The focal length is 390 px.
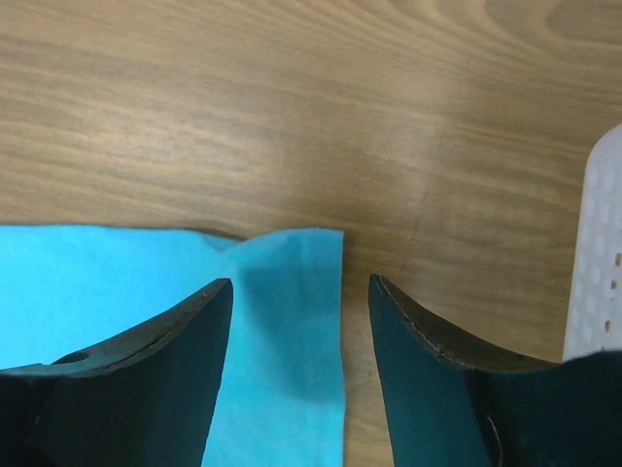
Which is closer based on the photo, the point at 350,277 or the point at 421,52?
the point at 421,52

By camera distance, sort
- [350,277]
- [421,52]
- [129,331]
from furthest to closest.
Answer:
[350,277] → [421,52] → [129,331]

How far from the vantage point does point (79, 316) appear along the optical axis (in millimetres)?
189

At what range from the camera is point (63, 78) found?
0.17 metres

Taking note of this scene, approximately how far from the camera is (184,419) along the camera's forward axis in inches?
3.73

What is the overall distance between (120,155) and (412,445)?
0.523ft

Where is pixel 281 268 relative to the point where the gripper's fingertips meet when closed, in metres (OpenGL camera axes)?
(-0.009, 0.005, -0.021)

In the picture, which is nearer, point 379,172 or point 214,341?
point 214,341

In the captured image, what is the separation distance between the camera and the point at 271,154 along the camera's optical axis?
16.3cm

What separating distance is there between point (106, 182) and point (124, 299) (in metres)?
0.06

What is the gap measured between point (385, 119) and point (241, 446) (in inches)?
6.82

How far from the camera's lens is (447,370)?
63mm

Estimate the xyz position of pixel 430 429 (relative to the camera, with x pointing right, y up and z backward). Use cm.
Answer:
(2.3, -3.7, -7.4)

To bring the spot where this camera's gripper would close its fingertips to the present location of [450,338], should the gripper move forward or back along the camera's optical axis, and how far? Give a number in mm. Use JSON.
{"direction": "back", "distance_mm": 64}

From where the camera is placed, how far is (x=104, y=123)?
167 mm

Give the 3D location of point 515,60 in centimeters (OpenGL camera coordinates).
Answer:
(7.8, 6.8, -14.6)

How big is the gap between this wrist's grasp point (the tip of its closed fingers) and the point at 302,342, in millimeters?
41

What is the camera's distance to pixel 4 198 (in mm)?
180

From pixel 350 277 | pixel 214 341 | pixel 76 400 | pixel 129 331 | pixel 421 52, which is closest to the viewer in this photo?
pixel 76 400

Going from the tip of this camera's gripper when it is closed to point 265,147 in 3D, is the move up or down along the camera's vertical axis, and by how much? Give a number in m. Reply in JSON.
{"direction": "up", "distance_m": 0.057}

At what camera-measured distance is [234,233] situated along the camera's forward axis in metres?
0.17

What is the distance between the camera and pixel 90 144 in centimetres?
17.0

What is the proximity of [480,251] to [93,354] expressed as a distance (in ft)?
0.48

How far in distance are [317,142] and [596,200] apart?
0.340 feet

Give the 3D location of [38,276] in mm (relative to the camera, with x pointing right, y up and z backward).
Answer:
(-135, -20, -186)

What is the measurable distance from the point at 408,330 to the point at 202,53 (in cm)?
13.6

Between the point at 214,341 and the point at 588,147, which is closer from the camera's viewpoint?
the point at 214,341
